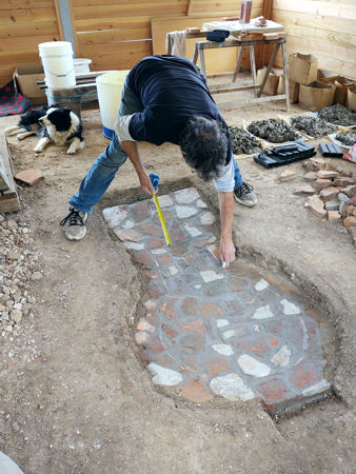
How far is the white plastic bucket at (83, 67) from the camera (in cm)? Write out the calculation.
Edges: (73, 62), (91, 62)
True span ≈ 27.5 cm
Apparent span = 91 - 73 = 18 px
Focal length ≈ 380 px
Distance = focal length × true span / apparent span = 380 × 27.5 / 18 = 580.6 cm
